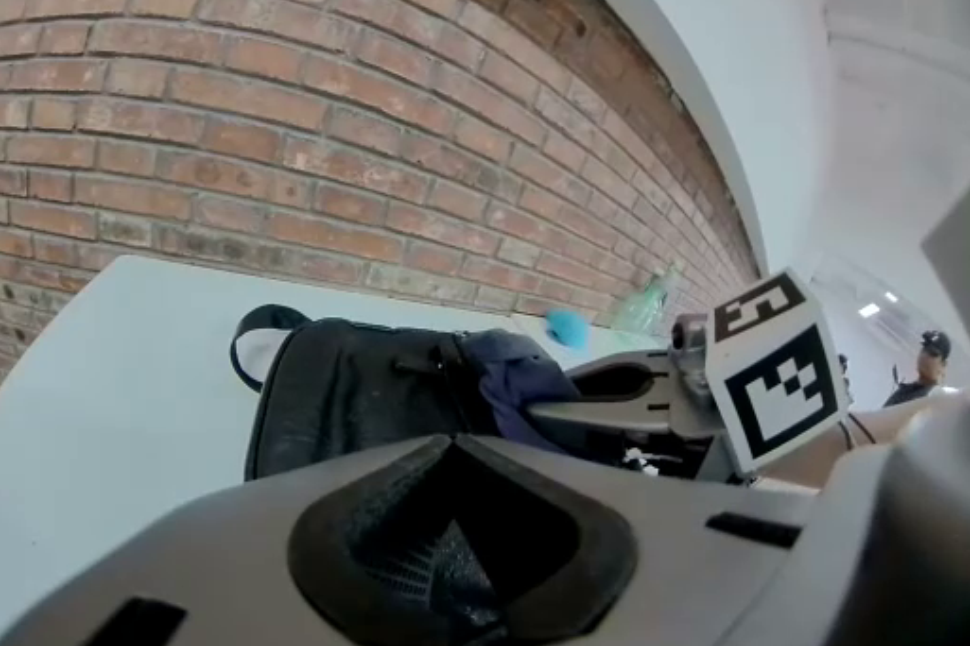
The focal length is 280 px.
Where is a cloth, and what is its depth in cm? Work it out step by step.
Pixel: (517, 373)
Edges: (490, 405), (562, 370)
Span in pixels = √((562 - 490)² + (405 - 370)²) = 80 px
Real span ≈ 5.8 cm
Distance = focal length · real span / span in pixels = 280 · 5.8 / 80 = 20.3 cm
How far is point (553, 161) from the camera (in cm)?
52.3
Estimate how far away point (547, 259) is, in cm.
65.4
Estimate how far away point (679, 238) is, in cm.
84.0
